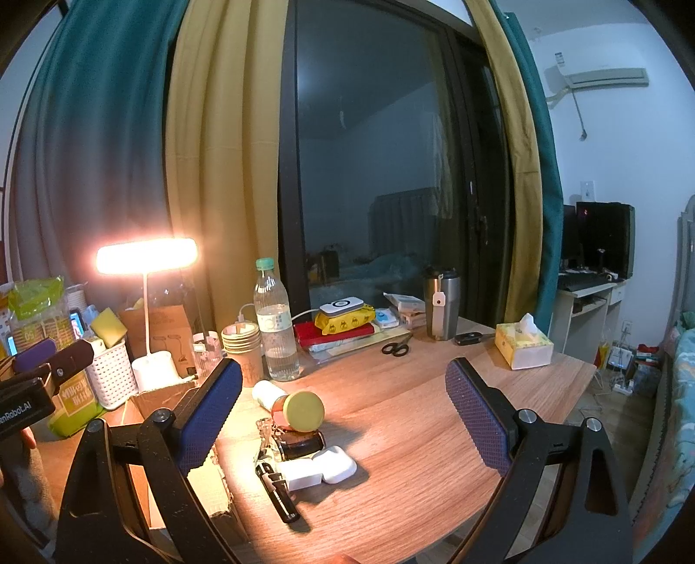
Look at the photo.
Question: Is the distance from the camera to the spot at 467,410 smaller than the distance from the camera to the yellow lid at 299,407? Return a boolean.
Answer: True

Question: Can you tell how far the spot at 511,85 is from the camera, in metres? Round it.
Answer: It's 0.78 m away.

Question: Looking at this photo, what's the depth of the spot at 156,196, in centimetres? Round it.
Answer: I'd say 45 cm.

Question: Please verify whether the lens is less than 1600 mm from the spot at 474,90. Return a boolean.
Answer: True

